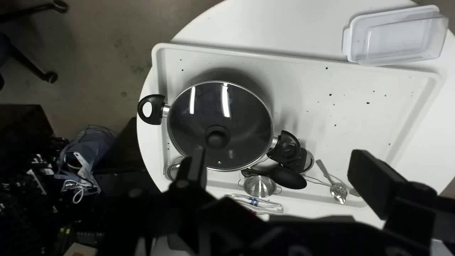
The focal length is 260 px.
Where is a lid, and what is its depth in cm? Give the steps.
Pixel: (218, 116)
Edge pixels: (174, 100), (267, 150)
Apparent size = √((267 - 174)² + (150 - 100)²) = 106 px
True size ≈ 24.6 cm
Distance = focal length × true size / apparent size = 260 × 24.6 / 106 = 60.3 cm
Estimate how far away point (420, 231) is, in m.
0.085
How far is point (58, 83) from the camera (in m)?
1.530
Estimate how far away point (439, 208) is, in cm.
11.3
